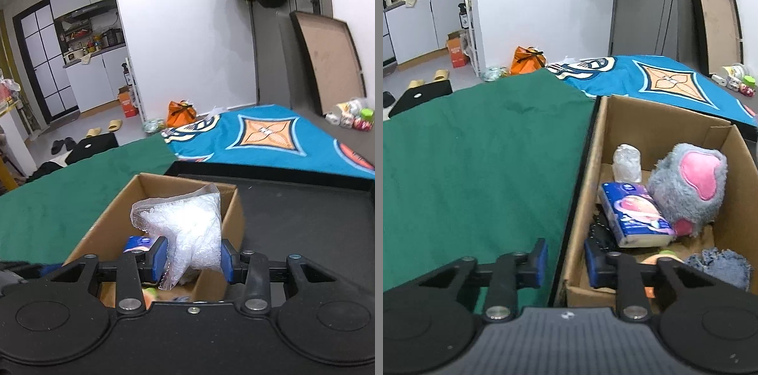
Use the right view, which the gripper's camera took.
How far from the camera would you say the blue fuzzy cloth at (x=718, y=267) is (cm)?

Somewhere near 15.2 cm.

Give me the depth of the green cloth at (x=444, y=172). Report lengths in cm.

Its depth is about 28.6 cm.

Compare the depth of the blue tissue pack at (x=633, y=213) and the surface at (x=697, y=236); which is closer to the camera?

The blue tissue pack at (x=633, y=213) is the nearer one.

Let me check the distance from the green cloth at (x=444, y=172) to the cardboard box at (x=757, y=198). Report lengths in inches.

14.0 in or so.

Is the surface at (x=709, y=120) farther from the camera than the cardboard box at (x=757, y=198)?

yes

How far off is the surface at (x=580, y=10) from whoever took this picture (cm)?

I'd say 116.5 cm.

